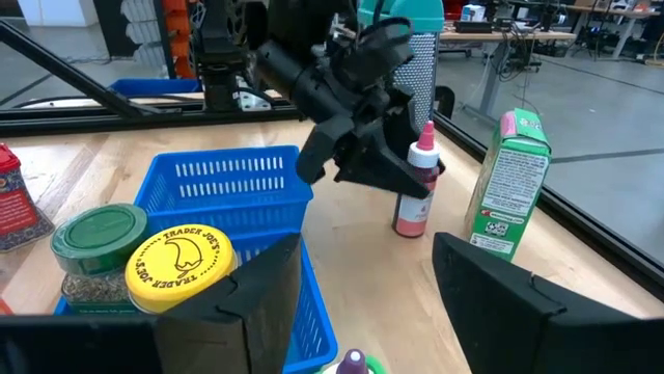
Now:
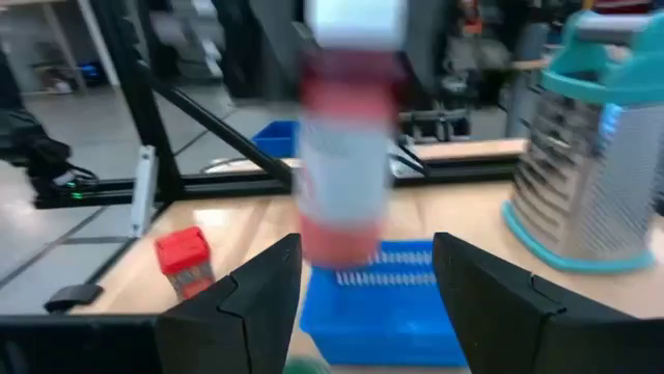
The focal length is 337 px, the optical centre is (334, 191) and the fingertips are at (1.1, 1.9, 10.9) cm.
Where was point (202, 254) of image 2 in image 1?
[7, 164]
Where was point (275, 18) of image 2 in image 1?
out of view
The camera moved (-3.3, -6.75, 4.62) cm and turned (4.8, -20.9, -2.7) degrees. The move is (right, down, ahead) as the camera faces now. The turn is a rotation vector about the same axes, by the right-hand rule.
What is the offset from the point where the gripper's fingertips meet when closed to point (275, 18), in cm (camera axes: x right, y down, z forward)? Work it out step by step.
Match in image 1: out of view, so can't triangulate
Depth by eye ≈ 11.1 cm
Right of the camera = (x − centre x) × depth ÷ focal length = (275 − 334) × 11.1 ÷ 337 = -1.9 cm
Down from the camera = (y − centre y) × depth ÷ focal length = (18 − 191) × 11.1 ÷ 337 = -5.7 cm
From the fingertips = (right, down, depth) − fingertips = (-1.9, -5.7, 11.1) − (1.1, 1.9, 10.9) = (-3.0, -7.6, 0.2) cm
Between the fingers? no
